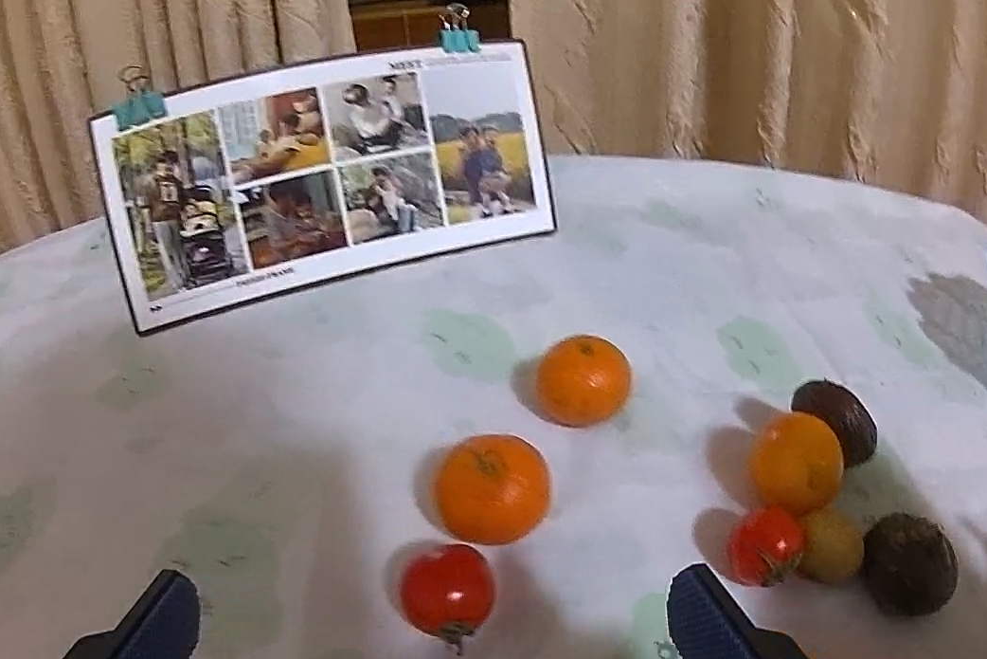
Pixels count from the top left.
The red tomato measures 1.1 inches across.
Comparing how far the photo board and the yellowish fruit are from the camera, the nearer is the yellowish fruit.
The red tomato appears at a camera distance of 6.3 inches.
From the red tomato at (448, 592) to the yellowish fruit at (834, 544) it is 5.1 inches.
